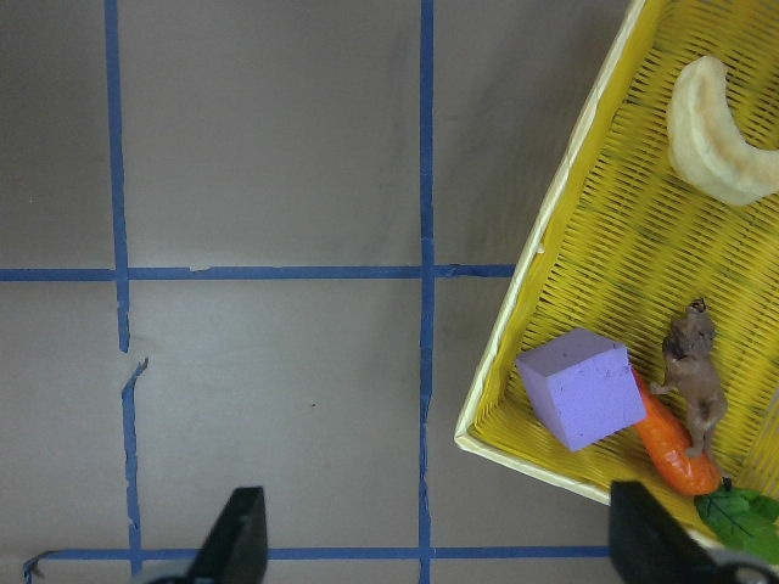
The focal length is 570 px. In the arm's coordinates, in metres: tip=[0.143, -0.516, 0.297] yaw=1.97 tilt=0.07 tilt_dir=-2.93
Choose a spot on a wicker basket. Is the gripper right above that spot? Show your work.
Wicker basket: pixel (628, 243)
Where the gripper would land: (405, 350)
Offset right in the picture ≈ 0.176 m
Offset up in the picture ≈ 0.082 m
Picture right, in the arm's axes = (cos(yaw), sin(yaw)) = (cos(1.97), sin(1.97)) = (-0.389, 0.921)
Picture up, in the arm's axes = (-sin(yaw), cos(yaw)) = (-0.921, -0.389)
Move = offset right × picture right + offset up × picture up = 0.176 × (-0.389, 0.921) + 0.082 × (-0.921, -0.389) = (-0.144, 0.130) m
Goal = tip + move = (0.143, -0.516) + (-0.144, 0.130) = (-0.001, -0.386) m
Length of the move = √((-0.144)² + 0.130²) = 0.194 m
Lined up (within 0.02 m)? 0.194 ≥ 0.02, so no
